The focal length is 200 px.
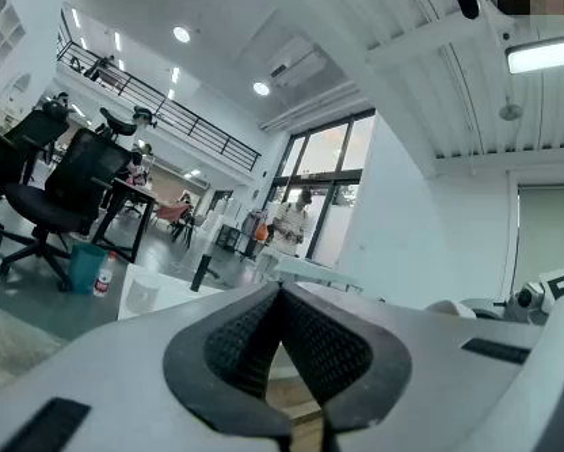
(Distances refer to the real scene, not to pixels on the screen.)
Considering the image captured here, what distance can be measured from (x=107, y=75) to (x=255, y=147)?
5.58 metres

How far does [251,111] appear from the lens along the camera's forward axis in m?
6.61

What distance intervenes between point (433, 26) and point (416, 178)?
242.2 cm

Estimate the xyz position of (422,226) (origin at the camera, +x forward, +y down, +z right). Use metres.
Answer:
(2.725, 0.071, 2.054)

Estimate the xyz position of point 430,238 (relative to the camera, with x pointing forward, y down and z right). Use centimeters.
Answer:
(259.4, 24.8, 208.6)

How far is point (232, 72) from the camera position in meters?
5.31

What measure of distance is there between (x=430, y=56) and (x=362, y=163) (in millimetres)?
3168

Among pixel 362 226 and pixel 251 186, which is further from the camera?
pixel 251 186

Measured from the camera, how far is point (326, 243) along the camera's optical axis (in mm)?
4496

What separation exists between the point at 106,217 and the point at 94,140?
89.2cm

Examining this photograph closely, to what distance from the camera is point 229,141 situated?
6.46 metres

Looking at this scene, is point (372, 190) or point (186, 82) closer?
point (372, 190)

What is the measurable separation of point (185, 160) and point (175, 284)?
6316 millimetres

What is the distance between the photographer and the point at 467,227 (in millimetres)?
2239

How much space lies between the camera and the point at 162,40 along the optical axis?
13.331 ft

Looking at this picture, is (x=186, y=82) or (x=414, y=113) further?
(x=186, y=82)

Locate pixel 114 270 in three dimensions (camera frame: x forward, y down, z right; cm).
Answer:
(164.2, 49.0, -155.8)

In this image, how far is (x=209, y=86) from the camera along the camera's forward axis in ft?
18.72

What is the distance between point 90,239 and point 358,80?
10.444 ft

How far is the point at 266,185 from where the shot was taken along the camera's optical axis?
6475 millimetres

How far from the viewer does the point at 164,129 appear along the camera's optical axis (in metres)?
5.36
